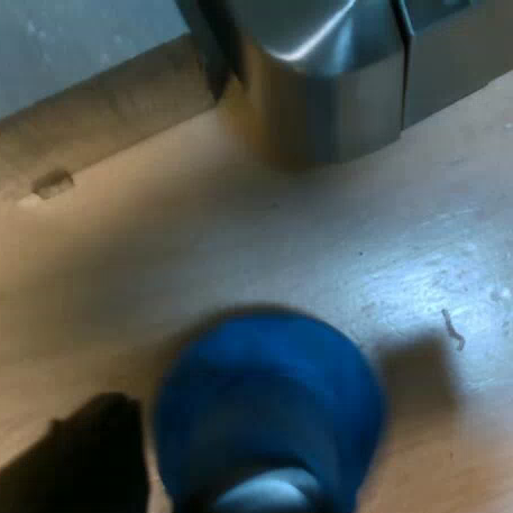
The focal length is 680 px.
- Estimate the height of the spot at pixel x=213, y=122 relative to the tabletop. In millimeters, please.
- 0 millimeters
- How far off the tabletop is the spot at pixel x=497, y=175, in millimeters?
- 0 millimeters
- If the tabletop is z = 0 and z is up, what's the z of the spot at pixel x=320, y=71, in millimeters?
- 49 millimeters
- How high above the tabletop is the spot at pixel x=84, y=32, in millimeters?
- 51 millimeters
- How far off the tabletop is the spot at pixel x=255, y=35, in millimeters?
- 50 millimeters
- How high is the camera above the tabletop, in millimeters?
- 161 millimeters
